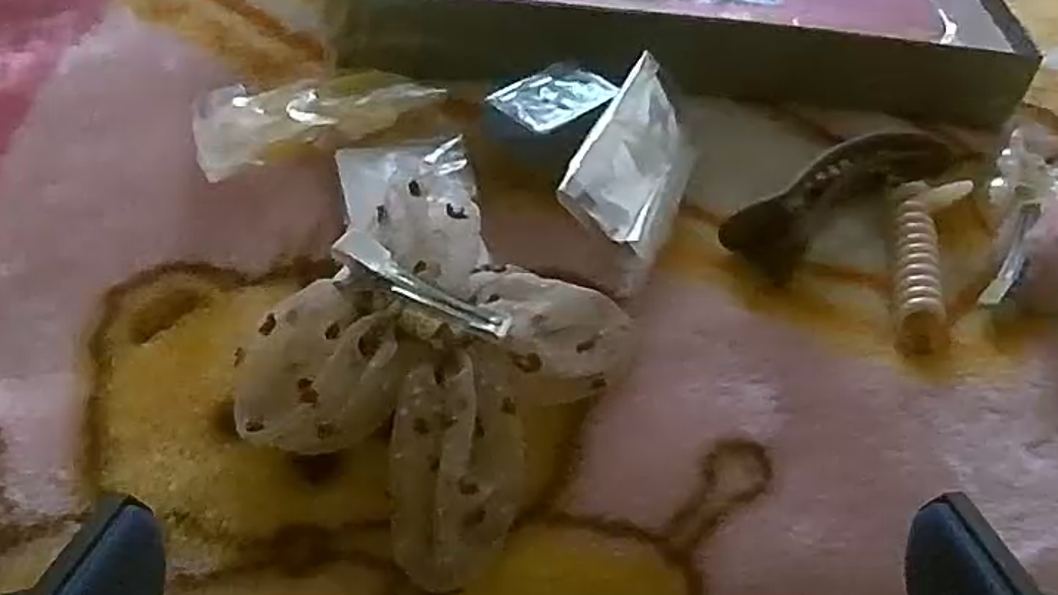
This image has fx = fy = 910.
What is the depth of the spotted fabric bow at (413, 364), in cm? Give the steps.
Real size ≈ 6.6 cm
Edge pixels: (302, 290), (526, 440)
Size in the image = √((526 - 302)² + (440 - 290)²) = 270 px
Distance = focal length · real size / size in the image = 910 · 6.6 / 270 = 22.2 cm
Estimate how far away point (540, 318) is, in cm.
23.2
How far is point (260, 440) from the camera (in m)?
0.210
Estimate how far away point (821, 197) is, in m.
0.284
